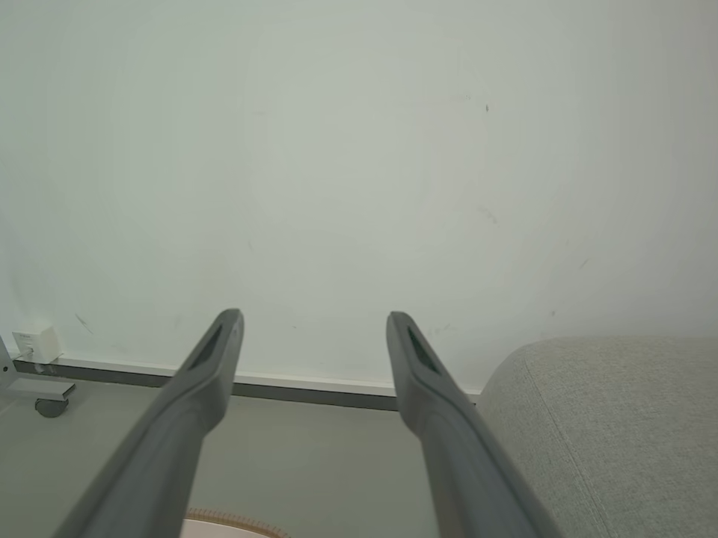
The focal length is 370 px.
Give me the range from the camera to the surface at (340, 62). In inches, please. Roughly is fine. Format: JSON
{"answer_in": 23}

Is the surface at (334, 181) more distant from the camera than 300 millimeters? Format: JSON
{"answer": true}

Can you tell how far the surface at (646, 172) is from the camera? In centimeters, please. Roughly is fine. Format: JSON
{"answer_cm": 58}

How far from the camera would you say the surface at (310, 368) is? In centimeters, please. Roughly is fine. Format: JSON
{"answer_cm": 78}

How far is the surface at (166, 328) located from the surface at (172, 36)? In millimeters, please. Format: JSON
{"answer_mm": 566}

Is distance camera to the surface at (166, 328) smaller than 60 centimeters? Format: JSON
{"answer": false}

